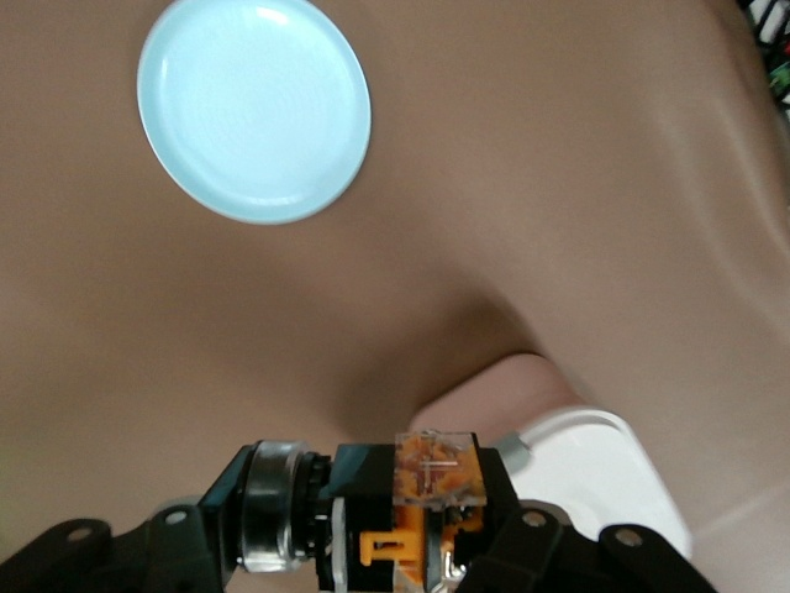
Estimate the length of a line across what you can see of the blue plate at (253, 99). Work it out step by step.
True span ≈ 18.6 cm
Edge pixels: (140, 111), (369, 111)
Span in the image = 369 − 140 = 229 px
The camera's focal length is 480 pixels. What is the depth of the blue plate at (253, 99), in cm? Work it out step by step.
Depth = focal length × true span / span in the image = 480 × 18.6 / 229 = 39.0 cm
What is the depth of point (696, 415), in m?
0.667
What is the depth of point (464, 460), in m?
0.136
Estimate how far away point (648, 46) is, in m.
0.430
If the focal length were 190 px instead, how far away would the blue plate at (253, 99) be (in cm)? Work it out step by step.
Depth = focal length × true span / span in the image = 190 × 18.6 / 229 = 15.4 cm
